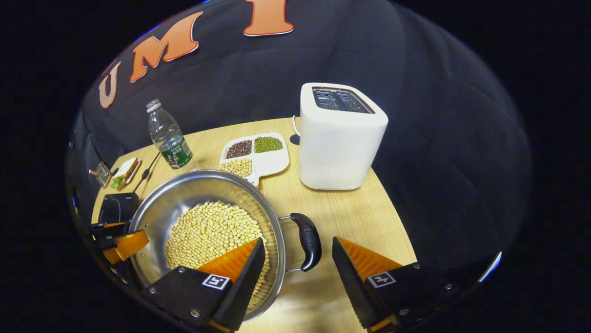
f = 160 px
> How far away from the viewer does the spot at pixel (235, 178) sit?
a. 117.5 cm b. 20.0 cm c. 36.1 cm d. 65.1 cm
b
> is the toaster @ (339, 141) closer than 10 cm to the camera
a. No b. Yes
a
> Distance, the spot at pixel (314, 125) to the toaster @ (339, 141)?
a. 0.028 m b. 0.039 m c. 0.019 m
b
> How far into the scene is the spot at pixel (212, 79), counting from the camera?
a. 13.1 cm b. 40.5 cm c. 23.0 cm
b
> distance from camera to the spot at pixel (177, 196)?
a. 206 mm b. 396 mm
a
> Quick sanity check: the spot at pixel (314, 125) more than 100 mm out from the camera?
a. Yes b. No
a
